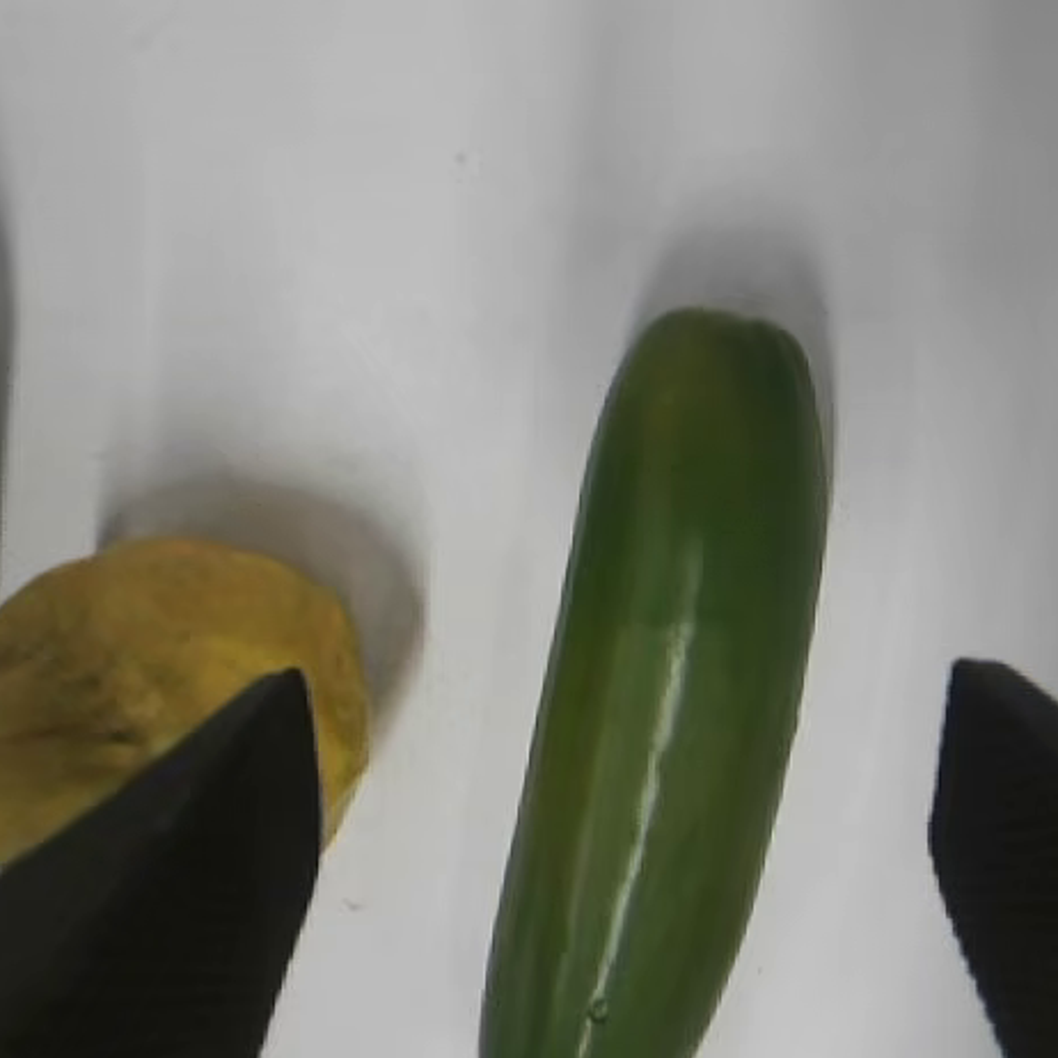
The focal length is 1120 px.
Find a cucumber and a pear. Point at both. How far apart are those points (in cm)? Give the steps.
Cucumber: pixel (672, 688), depth ≈ 18.7 cm
Pear: pixel (129, 642), depth ≈ 19.4 cm
Offset across the image ≈ 9.3 cm
Depth offset = 19.4 − 18.7 = 0.7 cm
Total distance = √(offset across the image² + depth offset²) = √(9.3² + 0.7²) = 9.3 cm
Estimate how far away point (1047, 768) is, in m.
0.094
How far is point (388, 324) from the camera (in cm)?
23.4
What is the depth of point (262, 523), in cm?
24.4
